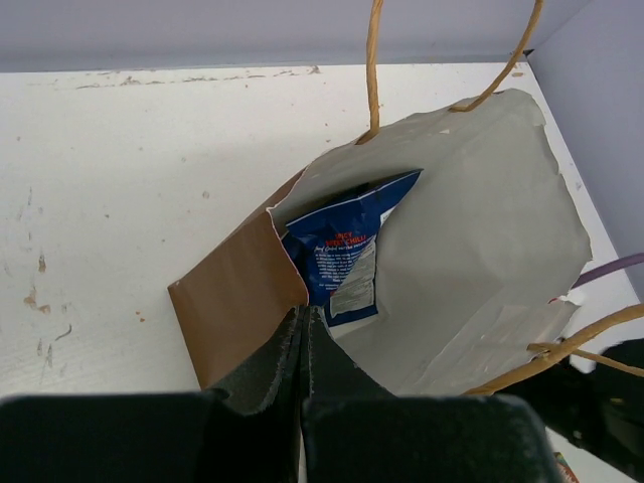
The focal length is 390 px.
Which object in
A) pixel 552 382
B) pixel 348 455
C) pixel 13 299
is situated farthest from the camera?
pixel 13 299

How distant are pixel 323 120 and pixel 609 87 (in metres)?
0.520

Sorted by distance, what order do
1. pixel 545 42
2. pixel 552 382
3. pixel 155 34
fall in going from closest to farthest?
pixel 552 382
pixel 155 34
pixel 545 42

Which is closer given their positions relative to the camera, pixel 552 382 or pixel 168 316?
pixel 552 382

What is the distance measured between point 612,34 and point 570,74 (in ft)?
0.267

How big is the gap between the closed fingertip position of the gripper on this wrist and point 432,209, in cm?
19.8

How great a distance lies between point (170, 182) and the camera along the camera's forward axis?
0.412 metres

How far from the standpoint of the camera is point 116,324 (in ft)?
1.168

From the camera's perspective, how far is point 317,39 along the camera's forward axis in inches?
20.33

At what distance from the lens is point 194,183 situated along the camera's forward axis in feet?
1.380

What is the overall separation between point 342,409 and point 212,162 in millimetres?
436

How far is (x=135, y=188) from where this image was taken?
15.60 inches

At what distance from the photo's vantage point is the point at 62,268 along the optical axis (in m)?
0.353

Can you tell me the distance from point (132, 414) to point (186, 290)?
1.084 feet

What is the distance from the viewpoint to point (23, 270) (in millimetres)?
341

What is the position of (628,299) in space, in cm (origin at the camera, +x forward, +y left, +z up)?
(63.6, -49.2, -8.9)

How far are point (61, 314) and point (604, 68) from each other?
2.801ft

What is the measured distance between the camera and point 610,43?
0.646 m

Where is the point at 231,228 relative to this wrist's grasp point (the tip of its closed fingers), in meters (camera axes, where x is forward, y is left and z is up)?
(0.275, 0.096, 0.042)

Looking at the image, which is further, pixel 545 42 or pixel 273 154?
pixel 545 42

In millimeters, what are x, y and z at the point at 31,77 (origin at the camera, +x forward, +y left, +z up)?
(388, 297, 167)

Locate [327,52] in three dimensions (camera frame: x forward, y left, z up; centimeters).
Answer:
(54.3, 0.2, 26.7)

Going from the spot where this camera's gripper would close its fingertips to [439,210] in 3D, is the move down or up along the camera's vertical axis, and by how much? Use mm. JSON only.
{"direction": "up", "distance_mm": 51}

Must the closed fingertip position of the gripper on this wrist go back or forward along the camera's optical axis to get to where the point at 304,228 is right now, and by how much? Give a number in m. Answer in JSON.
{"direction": "forward", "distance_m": 0.146}

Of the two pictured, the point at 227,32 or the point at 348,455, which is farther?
the point at 227,32

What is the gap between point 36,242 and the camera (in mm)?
351

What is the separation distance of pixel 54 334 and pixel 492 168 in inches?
14.95
